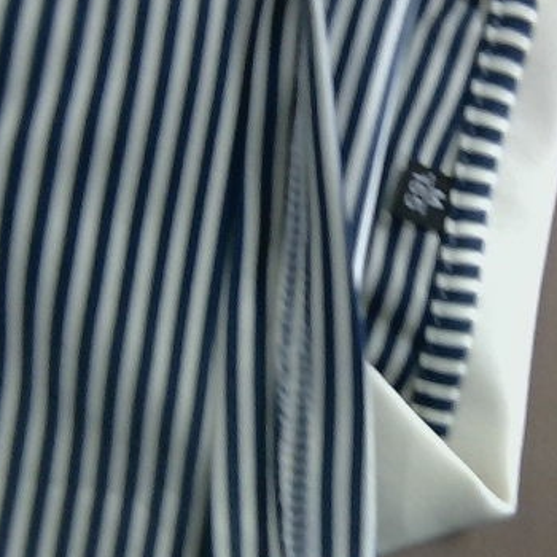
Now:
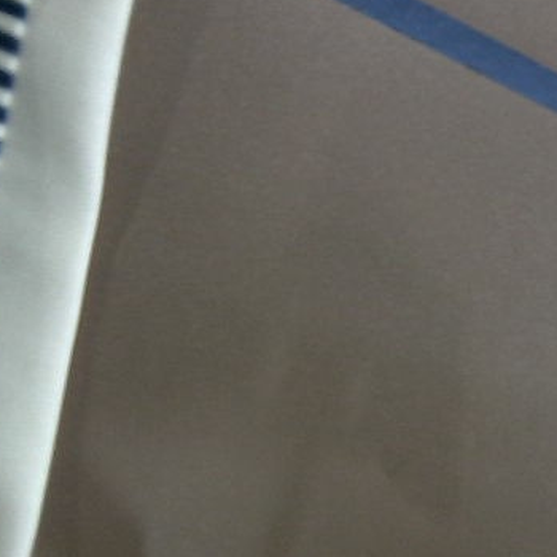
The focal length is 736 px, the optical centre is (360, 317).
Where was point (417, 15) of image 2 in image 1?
out of view
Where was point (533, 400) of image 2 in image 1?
out of view
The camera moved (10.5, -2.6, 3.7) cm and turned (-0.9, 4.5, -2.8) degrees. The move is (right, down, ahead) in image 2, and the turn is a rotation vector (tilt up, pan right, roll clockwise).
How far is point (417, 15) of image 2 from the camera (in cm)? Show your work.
Match in image 1: out of view, so can't triangulate
Depth by eye ≈ 18.8 cm
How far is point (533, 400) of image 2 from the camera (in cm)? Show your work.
Match in image 1: out of view, so can't triangulate
Depth by eye ≈ 21.1 cm
